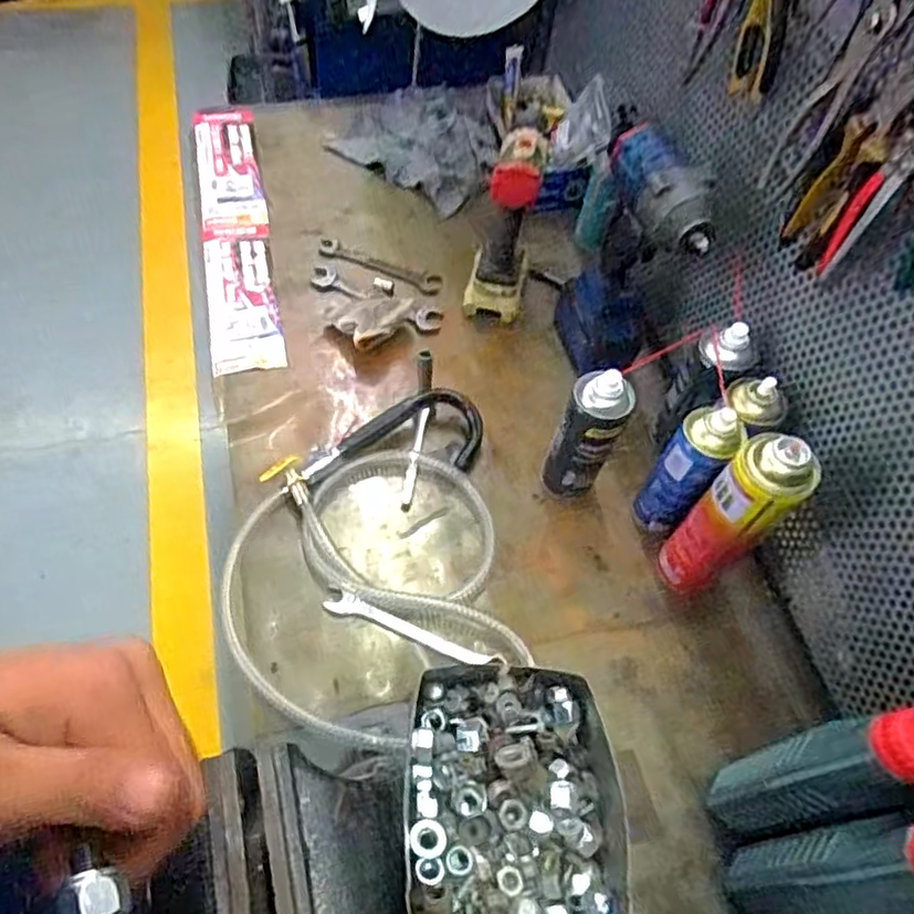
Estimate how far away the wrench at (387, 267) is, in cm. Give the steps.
Opposite edges: (318, 246), (441, 288)
Physical span parallel to the image plane ≈ 19.2 cm
Apparent span = sqrt((441 - 318)^2 + (288 - 246)^2) = 130 px
Focal length ≈ 710 px
Distance = focal length * physical span / apparent span = 710 * 19.2 / 130 = 104.9 cm
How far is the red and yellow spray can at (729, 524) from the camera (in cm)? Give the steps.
Opposite edges: (659, 573), (808, 443)
Physical span parallel to the image plane ≈ 19.7 cm
Apparent span = sqrt((808 - 659)^2 + (573 - 443)^2) = 198 px
Distance = focal length * physical span / apparent span = 710 * 19.7 / 198 = 70.6 cm
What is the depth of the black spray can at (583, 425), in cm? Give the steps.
Opposite edges: (619, 369), (552, 495)
Physical span parallel to the image plane ≈ 15.8 cm
Apparent span = sqrt((619 - 552)^2 + (495 - 369)^2) = 143 px
Distance = focal length * physical span / apparent span = 710 * 15.8 / 143 = 78.4 cm
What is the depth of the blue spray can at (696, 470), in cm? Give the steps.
Opposite edges: (731, 408), (640, 527)
Physical span parallel to the image plane ≈ 16.2 cm
Apparent span = sqrt((731 - 640)^2 + (527 - 408)^2) = 150 px
Distance = focal length * physical span / apparent span = 710 * 16.2 / 150 = 76.7 cm
